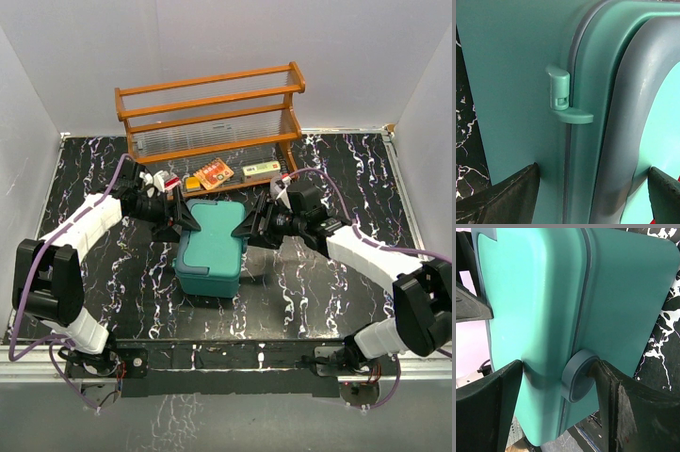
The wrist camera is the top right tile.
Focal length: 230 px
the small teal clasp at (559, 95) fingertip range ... 68mm.
